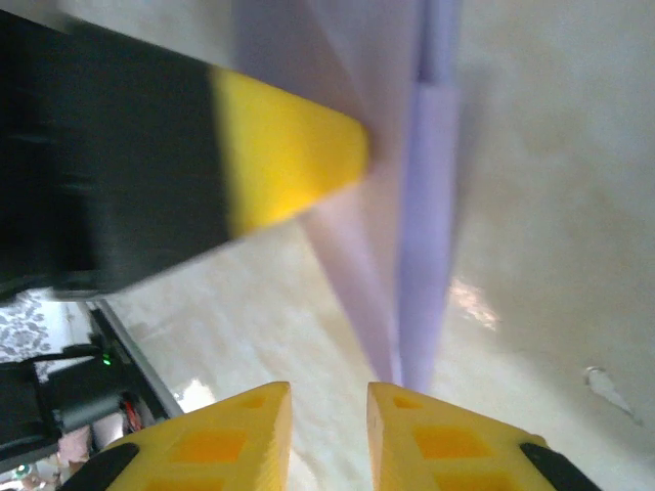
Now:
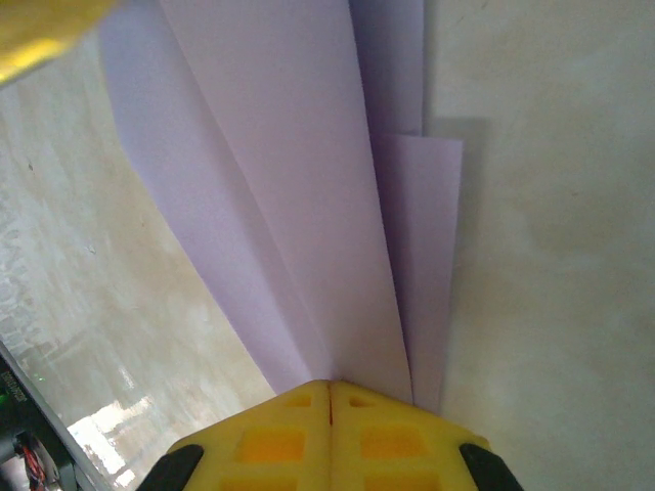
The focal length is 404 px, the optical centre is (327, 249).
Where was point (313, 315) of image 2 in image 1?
[378, 232]
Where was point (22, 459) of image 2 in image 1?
[123, 414]
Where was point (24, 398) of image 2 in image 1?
[129, 362]
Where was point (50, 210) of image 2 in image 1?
hidden
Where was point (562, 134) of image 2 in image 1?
[542, 72]
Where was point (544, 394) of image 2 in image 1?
[541, 261]
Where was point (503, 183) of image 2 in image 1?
[507, 111]
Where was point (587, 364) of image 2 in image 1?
[568, 232]
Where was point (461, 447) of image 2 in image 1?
on the gripper
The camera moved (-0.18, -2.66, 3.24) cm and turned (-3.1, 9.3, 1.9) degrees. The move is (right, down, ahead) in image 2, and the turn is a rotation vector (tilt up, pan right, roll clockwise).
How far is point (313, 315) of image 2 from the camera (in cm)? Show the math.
In image 1: (378, 232)
Lens distortion: small
Corrected for the turn = (378, 232) rotated by (3.1, -9.3, -1.9) degrees = (311, 210)
Parallax in y = 210 - 315 = -105 px
Pixels from centre = 210 - 249 = -39 px
Depth = (focal length * move down - pixels from centre * move ahead) / parallax = (404 * (-2.66) - (-39) * 3.24) / (-105) = (-1074.64 - (-126.36)) / (-105) = -948.28 / (-105) = 9.0 cm
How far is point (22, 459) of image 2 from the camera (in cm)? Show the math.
In image 1: (123, 414)
Lens distortion: small
Corrected for the turn = (123, 414) rotated by (3.1, -9.3, -1.9) degrees = (44, 413)
Parallax in y = 413 - 459 = -46 px
Pixels from centre = 413 - 249 = 164 px
Depth = (focal length * move down - pixels from centre * move ahead) / parallax = (404 * (-2.66) - 164 * 3.24) / (-46) = (-1074.64 - 531.36) / (-46) = -1606 / (-46) = 34.9 cm
